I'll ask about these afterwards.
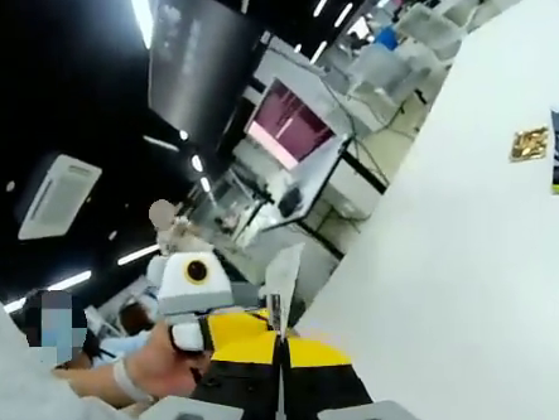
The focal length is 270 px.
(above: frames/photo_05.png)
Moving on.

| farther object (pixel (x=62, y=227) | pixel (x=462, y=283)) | pixel (x=62, y=227) |
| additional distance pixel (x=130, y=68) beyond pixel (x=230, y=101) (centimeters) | 141 |
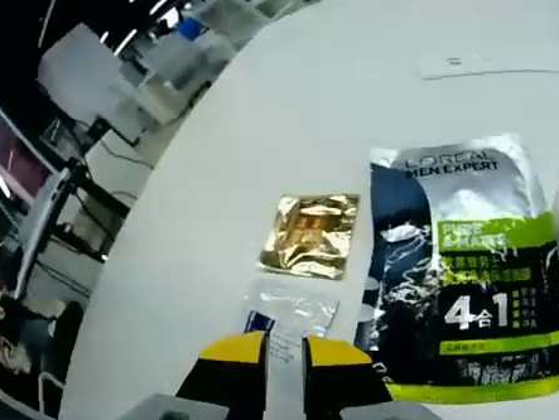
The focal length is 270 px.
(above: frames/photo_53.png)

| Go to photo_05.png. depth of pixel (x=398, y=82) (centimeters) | 225 |
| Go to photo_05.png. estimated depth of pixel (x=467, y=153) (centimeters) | 37 |
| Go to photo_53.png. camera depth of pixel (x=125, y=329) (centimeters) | 24 |
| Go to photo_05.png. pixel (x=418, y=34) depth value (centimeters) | 141 |
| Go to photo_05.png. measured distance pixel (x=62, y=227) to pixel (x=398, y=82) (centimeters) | 395 |
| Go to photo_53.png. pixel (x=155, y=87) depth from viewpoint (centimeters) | 262 |
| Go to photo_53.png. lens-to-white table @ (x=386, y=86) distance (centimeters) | 23 |
